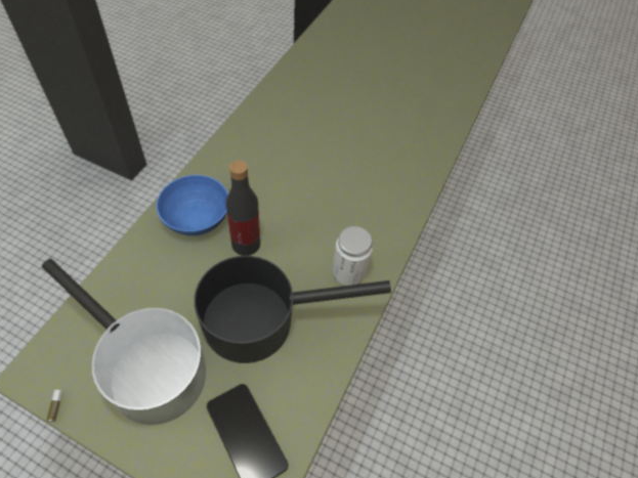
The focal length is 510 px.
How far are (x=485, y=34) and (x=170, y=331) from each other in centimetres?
123.0

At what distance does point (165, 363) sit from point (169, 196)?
1.188ft

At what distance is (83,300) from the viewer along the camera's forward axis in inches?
32.68

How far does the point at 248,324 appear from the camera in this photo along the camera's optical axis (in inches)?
36.84

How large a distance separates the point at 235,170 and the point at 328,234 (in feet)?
0.959

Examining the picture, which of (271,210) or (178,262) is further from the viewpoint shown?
(271,210)

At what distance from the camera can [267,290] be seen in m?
0.980

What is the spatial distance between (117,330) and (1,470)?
1.023m

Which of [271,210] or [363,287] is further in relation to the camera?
[271,210]

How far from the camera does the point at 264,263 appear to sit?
3.016ft

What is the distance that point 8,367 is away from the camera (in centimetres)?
86.2

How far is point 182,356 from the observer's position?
0.892 metres

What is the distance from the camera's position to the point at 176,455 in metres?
0.802

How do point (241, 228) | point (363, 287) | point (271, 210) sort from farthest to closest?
1. point (271, 210)
2. point (241, 228)
3. point (363, 287)

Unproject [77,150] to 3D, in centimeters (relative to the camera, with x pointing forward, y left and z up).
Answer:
(214.5, 104.3, 38.0)

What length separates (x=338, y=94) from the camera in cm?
132.7

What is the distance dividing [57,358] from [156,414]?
24.0 cm

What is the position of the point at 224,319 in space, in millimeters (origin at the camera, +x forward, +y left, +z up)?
(938, 176, -151)

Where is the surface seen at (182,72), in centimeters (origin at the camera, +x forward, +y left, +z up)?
(255.2, 69.1, 84.5)

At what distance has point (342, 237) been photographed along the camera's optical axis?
0.925 meters

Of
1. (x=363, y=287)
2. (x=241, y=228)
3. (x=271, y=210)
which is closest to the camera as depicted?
(x=363, y=287)

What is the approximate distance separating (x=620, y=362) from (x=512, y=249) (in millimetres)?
529
